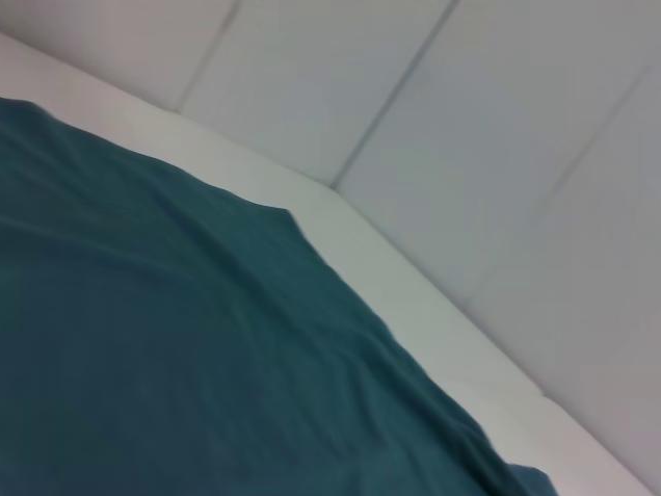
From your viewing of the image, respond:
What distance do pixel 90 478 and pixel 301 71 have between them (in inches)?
36.37

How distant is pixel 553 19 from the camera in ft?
3.456

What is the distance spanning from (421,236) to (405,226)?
0.042 m

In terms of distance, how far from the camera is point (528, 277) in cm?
98.9

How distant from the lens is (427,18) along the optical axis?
3.902ft

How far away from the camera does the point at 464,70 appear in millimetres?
1150

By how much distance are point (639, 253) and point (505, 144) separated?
28.6cm

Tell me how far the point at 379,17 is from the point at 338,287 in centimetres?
62.2

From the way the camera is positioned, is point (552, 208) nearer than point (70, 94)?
No

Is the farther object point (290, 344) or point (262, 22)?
point (262, 22)

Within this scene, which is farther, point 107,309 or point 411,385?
point 411,385

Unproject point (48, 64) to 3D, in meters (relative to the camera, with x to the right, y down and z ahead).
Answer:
(-0.358, -0.232, 0.809)

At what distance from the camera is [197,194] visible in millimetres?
702

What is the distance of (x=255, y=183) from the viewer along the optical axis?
93.3 cm

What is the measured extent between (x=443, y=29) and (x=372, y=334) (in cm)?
76.2

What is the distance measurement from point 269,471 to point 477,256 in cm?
76.4

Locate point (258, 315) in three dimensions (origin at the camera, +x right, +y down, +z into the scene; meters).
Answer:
(-0.060, 0.056, 0.523)

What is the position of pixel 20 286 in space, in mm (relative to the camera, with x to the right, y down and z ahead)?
(-177, 22, 362)

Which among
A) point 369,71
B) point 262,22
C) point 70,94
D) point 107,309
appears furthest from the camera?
point 369,71

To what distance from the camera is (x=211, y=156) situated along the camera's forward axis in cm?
91.2

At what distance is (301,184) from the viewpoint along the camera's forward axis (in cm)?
114.0

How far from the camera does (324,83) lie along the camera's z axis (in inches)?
44.94

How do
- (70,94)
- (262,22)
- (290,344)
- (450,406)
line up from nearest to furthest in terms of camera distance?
1. (290,344)
2. (450,406)
3. (70,94)
4. (262,22)
